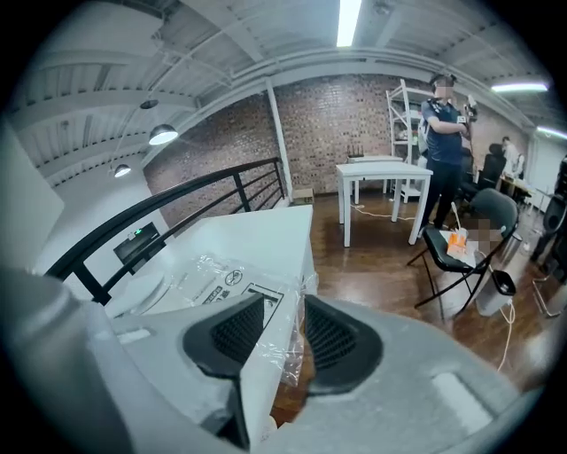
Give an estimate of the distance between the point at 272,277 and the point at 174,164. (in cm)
approximately 478 centimetres
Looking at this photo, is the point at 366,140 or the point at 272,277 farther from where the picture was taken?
the point at 366,140
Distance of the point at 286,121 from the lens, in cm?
approximately 214 centimetres
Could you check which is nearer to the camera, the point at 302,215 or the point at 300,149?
the point at 302,215
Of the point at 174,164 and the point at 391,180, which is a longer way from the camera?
the point at 174,164
